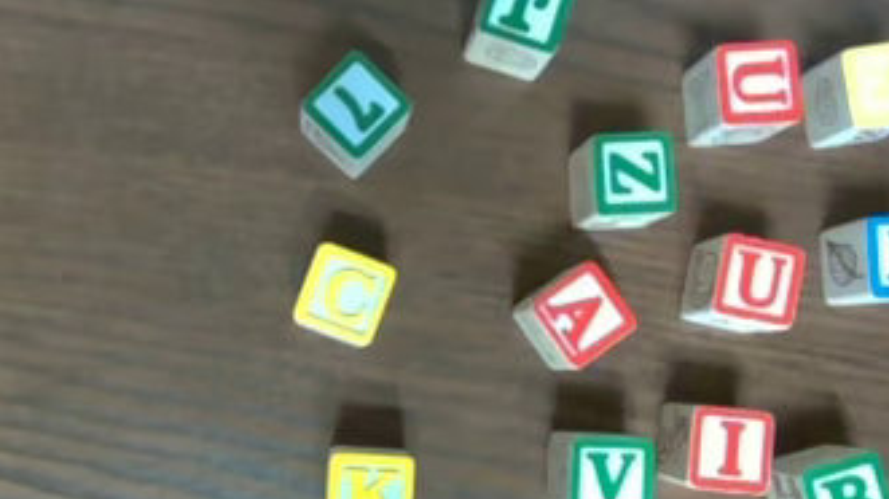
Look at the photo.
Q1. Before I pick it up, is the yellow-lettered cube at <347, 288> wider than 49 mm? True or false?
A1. false

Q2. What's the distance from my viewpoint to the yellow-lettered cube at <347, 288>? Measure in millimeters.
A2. around 311 mm

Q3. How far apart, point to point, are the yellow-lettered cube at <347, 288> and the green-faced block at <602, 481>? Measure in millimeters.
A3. around 114 mm

